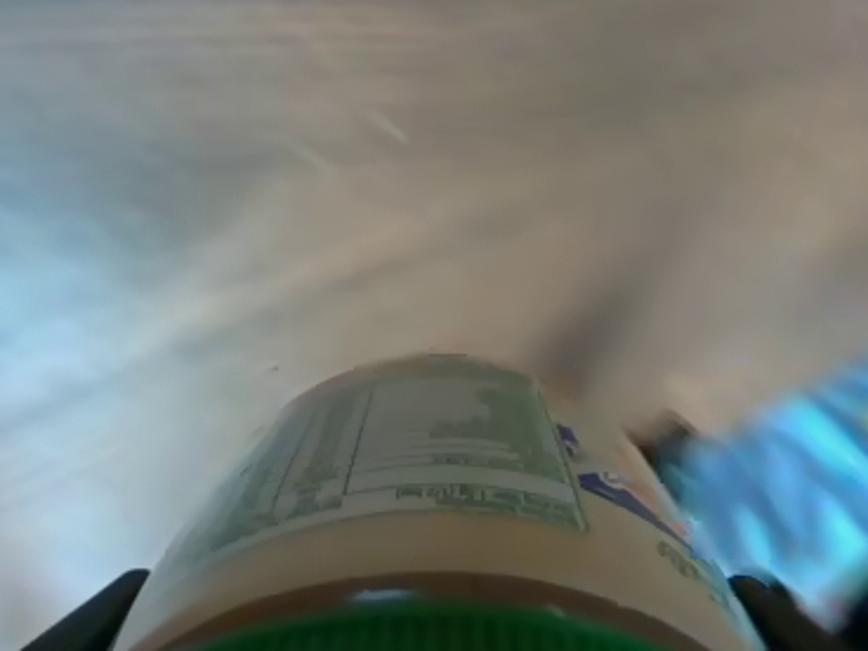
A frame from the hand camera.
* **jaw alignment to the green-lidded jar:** 0 centimetres right and 3 centimetres up.
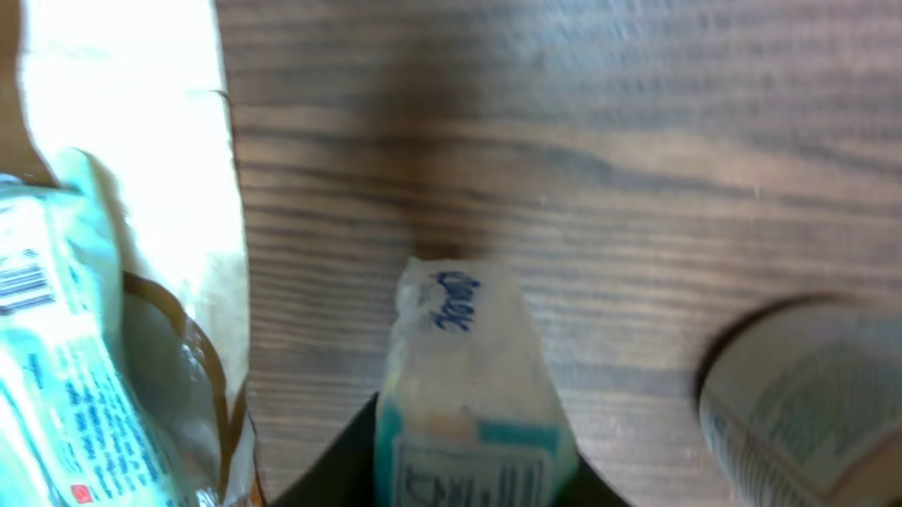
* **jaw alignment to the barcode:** 10 centimetres left and 2 centimetres up.
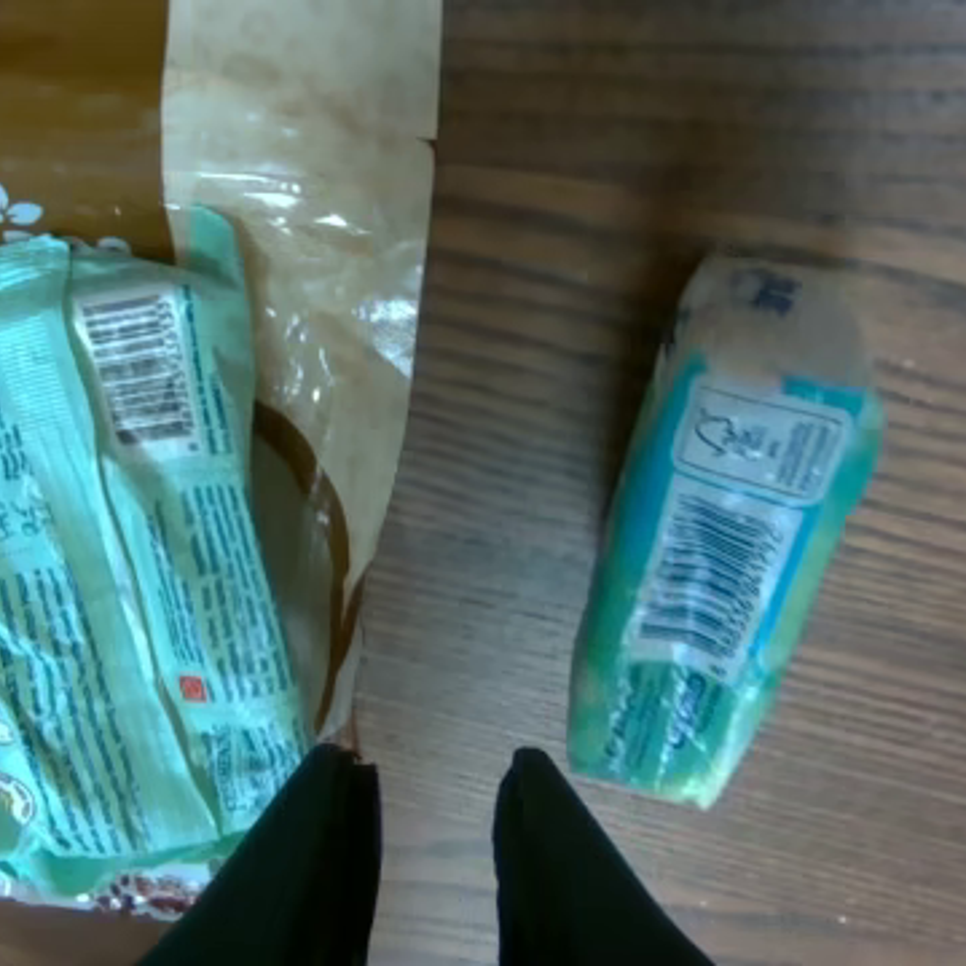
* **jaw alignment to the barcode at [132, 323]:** 5 centimetres left and 3 centimetres up.
